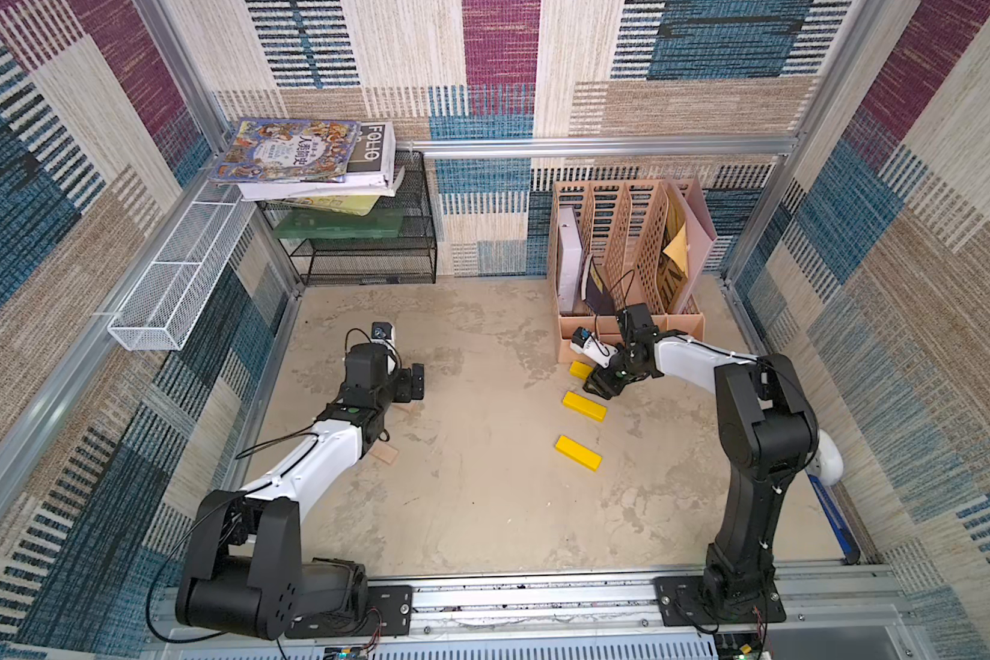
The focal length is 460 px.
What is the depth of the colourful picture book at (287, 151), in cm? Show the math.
Actual size ≈ 23.8 cm
Opposite edges: (221, 151), (353, 151)
Apparent size = 353 - 221 = 132 px
Depth = focal length * actual size / apparent size = 460 * 23.8 / 132 = 82.9 cm
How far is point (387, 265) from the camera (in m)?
1.22
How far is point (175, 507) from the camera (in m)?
0.80
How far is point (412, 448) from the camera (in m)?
0.94
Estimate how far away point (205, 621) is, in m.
0.42
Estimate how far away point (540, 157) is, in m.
1.01
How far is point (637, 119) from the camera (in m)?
0.94
